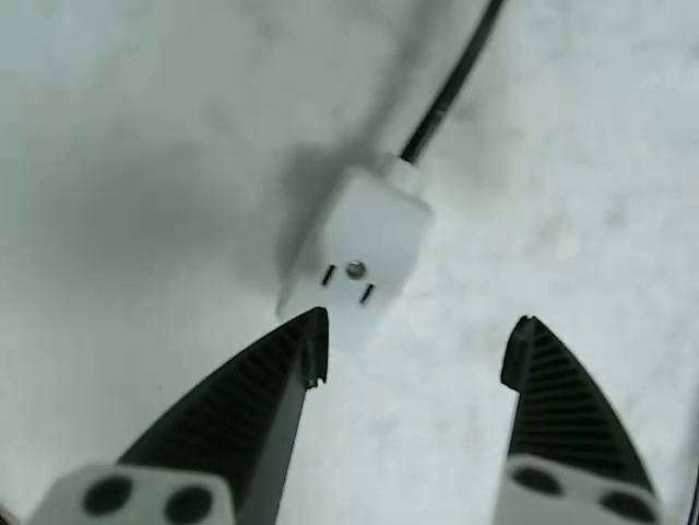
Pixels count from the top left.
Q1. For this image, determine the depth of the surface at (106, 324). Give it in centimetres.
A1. Approximately 16.4cm.

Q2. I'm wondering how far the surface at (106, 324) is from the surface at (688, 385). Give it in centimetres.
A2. Looks like 20.5cm.

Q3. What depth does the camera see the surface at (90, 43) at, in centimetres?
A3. Around 14.2cm.

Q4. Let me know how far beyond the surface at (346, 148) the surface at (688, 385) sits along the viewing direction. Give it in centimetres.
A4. By about 2.8cm.

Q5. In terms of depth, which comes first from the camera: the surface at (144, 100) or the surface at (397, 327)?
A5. Going with the surface at (144, 100).

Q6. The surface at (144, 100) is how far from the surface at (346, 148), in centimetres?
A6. Estimated: 6.1cm.

